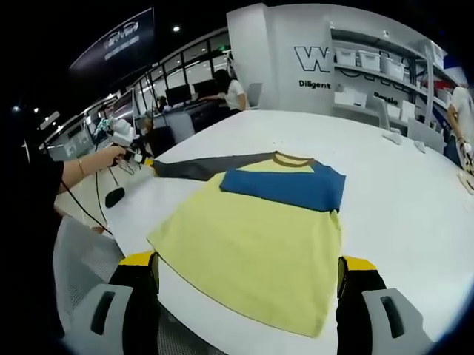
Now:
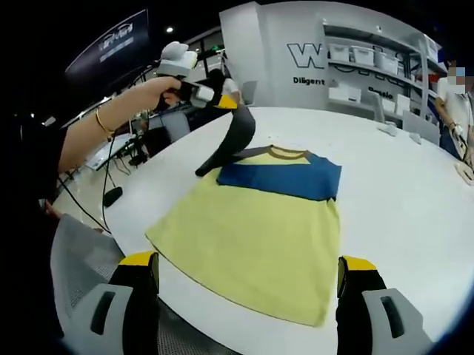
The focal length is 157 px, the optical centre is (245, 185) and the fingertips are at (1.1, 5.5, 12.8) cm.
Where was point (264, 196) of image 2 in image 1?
[266, 204]
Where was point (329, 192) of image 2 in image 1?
[332, 203]
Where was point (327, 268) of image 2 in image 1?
[326, 280]
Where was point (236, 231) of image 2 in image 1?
[238, 239]
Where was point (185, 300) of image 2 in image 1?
[185, 306]
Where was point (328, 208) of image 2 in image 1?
[331, 220]
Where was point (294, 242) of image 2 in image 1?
[295, 253]
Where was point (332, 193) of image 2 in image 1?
[336, 204]
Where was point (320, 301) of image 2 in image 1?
[318, 312]
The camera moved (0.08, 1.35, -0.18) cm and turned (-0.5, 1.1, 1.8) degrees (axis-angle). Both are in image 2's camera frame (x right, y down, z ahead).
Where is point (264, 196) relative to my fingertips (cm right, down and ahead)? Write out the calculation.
Same point in image 1: (266, 204)
Lens distortion: small
Without the rotation = (266, 204) rotated by (0.5, -1.1, -1.8) degrees = (263, 202)
Shift in y = 202 - 196 = 6 px, too small to triangulate
Depth by eye: about 33.0 cm
Right of the camera = (x - centre x) * depth / focal length = (264 - 245) * 33.0 / 157 = 4.0 cm
Down from the camera = (y - centre y) * depth / focal length = (196 - 185) * 33.0 / 157 = 2.3 cm
Offset = (right, down, depth) - fingertips = (4.0, 2.3, 33.0) - (1.1, 5.5, 12.8) = (2.9, -3.2, 20.2) cm
Between the fingers? no
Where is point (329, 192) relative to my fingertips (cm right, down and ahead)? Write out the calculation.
Same point in image 1: (332, 203)
Lens distortion: too large to triangulate
Depth by eye: about 29.3 cm
Right of the camera: about 17.4 cm
Down from the camera: about 1.6 cm
Offset = (right, down, depth) - fingertips = (17.4, 1.6, 29.3) - (1.1, 5.5, 12.8) = (16.3, -3.9, 16.5) cm
Between the fingers? no
